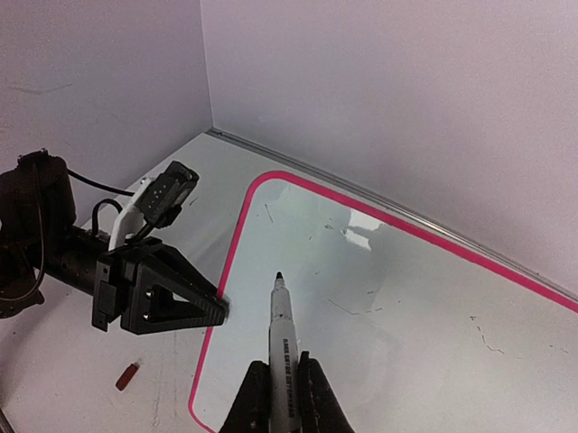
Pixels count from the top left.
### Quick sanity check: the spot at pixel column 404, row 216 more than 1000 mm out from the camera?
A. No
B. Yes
A.

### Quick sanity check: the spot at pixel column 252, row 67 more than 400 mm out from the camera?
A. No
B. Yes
B.

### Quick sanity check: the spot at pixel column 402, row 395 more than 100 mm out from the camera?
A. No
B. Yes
B.

